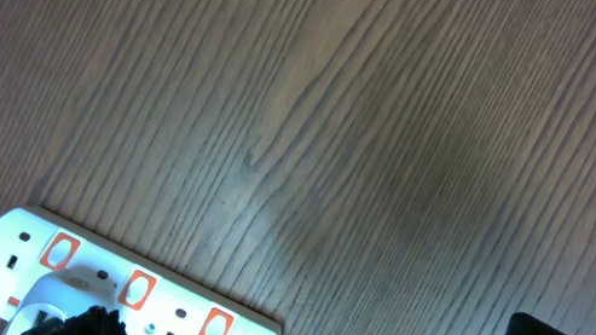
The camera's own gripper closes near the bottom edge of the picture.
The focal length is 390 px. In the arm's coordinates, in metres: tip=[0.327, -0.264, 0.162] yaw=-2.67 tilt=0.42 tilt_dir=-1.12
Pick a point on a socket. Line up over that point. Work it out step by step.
Socket: pixel (48, 284)
Spot straight below the gripper: (314, 237)
Offset right in the picture ≈ -0.143 m
Offset up in the picture ≈ -0.019 m
Picture right, in the arm's axes = (cos(yaw), sin(yaw)) = (cos(-2.67), sin(-2.67)) = (-0.891, -0.454)
Picture up, in the arm's axes = (-sin(yaw), cos(yaw)) = (0.454, -0.891)
Move = offset right × picture right + offset up × picture up = -0.143 × (-0.891, -0.454) + (-0.019) × (0.454, -0.891) = (0.119, 0.082) m
Goal = tip + move = (0.327, -0.264) + (0.119, 0.082) = (0.446, -0.182) m
Distance to move = √(0.119² + 0.082²) = 0.145 m
Lined up already (within 0.02 m)? 0.145 ≥ 0.02, so no
